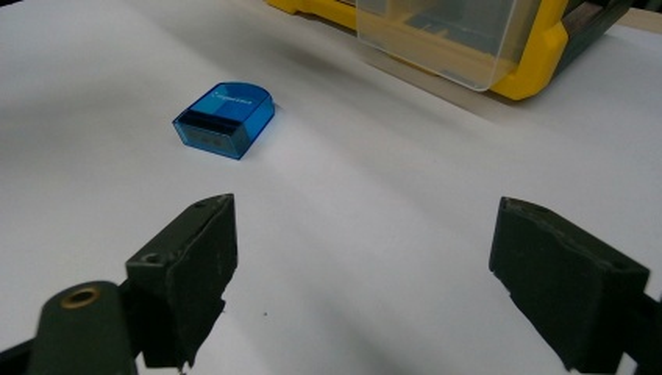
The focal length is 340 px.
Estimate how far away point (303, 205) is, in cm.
20.3
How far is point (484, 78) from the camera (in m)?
0.227
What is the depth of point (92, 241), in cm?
20.2
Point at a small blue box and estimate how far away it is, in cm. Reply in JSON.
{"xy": [219, 125], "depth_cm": 22.8}
